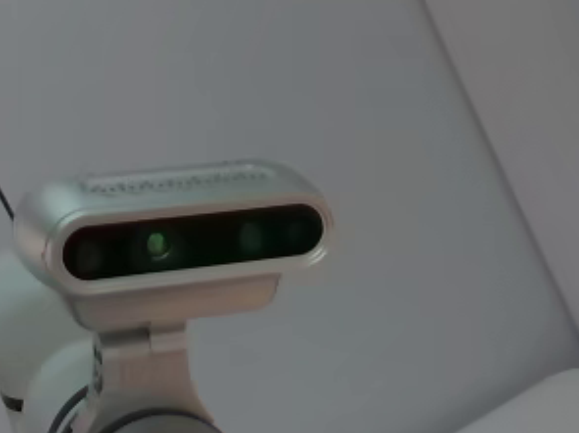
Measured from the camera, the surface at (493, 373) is 100 cm away.
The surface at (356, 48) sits 94 cm from the camera.
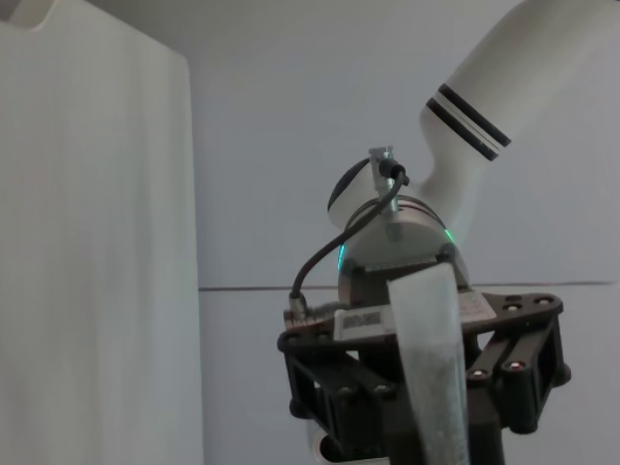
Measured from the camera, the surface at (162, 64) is 60 cm away.
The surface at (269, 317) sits 81 cm from the camera.
